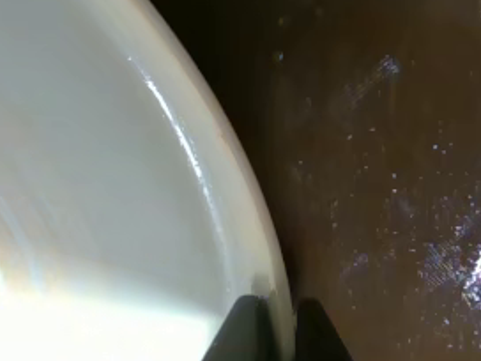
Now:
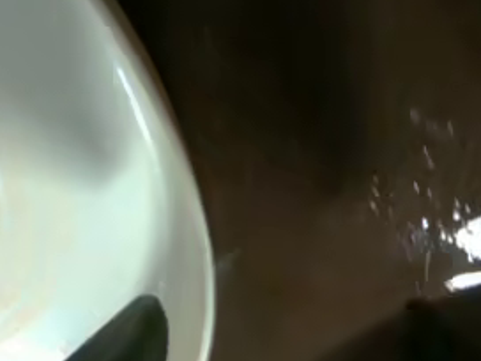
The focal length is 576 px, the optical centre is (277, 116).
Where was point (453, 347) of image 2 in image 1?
on the gripper
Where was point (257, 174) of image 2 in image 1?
[342, 224]
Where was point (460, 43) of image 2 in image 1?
out of view
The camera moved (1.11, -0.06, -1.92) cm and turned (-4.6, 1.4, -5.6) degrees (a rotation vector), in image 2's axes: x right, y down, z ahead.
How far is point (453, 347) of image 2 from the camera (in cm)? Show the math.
Same point in image 1: it moves with the camera, so can't triangulate
Depth ≈ 7.4 cm
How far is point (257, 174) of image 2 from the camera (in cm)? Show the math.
Same point in image 1: (342, 224)
Lens distortion: small
Corrected for the turn = (342, 224) rotated by (4.6, -1.4, 5.6) degrees = (319, 182)
Shift in x = 319 − 257 = 62 px
Pixels from centre = 319 − 277 = 42 px
Depth = (focal length × move right − pixels from centre × move ahead) / shift = (576 × 1.11 − 42 × (-1.92)) / 62 = (639.36 − (-80.64)) / 62 = 720 / 62 = 11.6 cm
